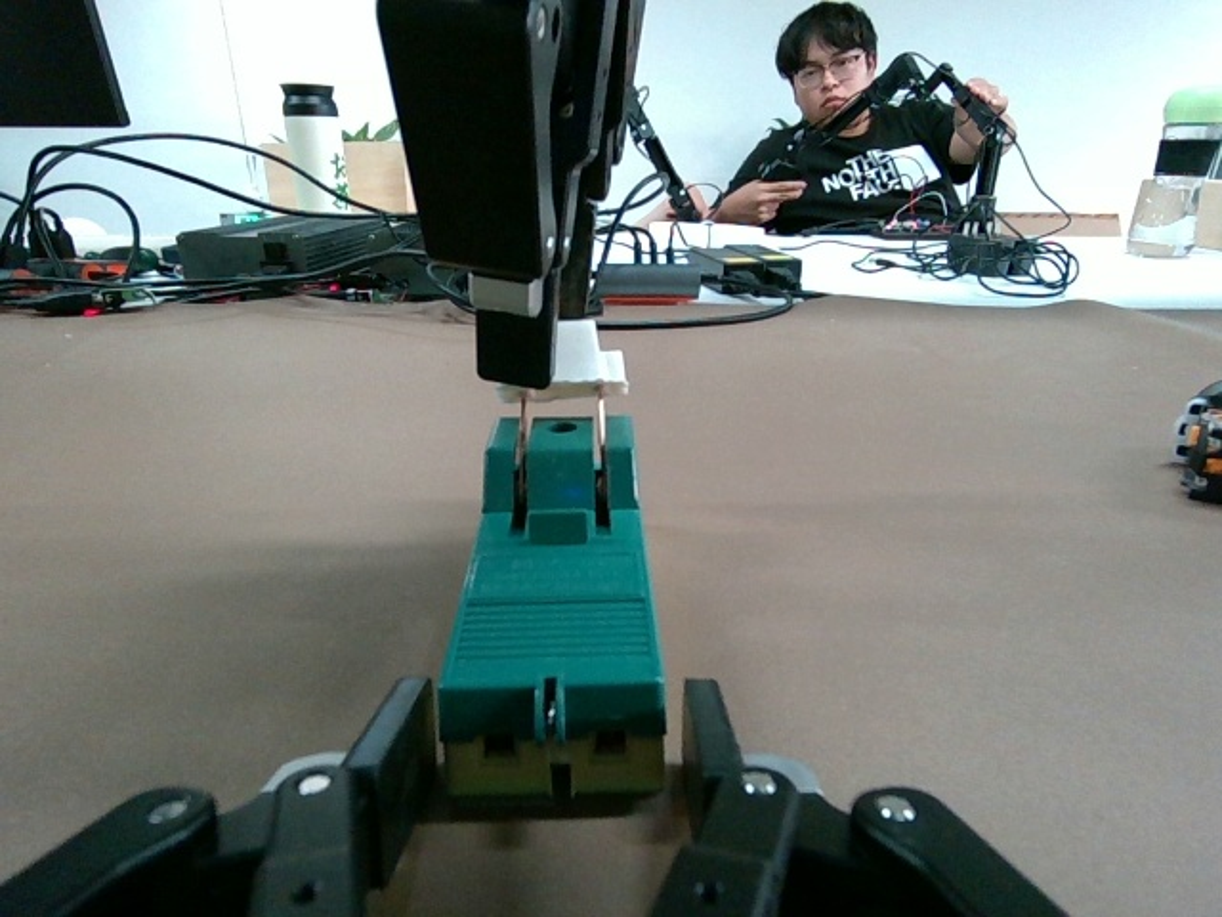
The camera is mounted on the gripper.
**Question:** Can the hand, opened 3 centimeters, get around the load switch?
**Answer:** No

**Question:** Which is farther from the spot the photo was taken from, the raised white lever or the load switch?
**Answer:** The more distant is the raised white lever.

